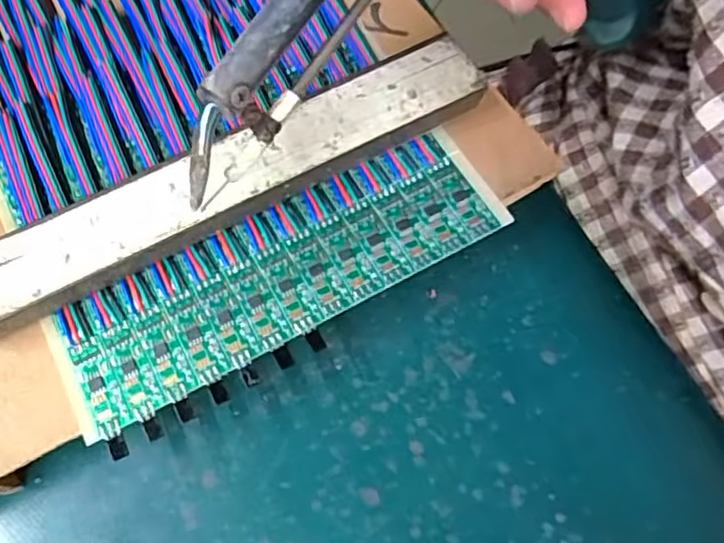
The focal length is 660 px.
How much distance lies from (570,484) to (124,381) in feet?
0.52

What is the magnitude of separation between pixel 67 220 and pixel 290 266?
0.08 meters

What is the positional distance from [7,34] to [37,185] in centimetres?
7.1

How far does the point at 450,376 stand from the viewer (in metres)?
0.27

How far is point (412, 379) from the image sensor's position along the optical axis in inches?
10.36

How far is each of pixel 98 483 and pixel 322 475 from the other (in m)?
0.08

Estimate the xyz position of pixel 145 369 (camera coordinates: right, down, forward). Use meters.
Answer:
(-0.073, 0.033, 0.216)

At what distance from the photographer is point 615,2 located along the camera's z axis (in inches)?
10.36

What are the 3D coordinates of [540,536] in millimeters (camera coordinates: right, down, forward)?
(56, 87, 252)

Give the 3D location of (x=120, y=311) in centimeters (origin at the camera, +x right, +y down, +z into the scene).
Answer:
(-8.4, 1.4, 22.0)

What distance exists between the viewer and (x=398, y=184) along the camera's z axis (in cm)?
24.9

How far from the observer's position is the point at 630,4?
0.872 feet

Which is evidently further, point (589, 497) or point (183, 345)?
point (589, 497)

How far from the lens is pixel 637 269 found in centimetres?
30.9

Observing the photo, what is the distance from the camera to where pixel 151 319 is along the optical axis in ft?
0.72

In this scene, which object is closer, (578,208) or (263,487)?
(263,487)

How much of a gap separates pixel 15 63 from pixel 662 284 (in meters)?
0.28

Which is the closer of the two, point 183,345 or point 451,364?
point 183,345

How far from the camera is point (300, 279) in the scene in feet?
0.76

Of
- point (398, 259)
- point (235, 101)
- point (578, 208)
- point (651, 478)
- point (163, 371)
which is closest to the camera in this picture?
point (235, 101)

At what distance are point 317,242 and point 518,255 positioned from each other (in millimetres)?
90

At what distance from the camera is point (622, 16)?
268mm

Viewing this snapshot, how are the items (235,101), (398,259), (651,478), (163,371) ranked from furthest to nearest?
(651,478)
(398,259)
(163,371)
(235,101)
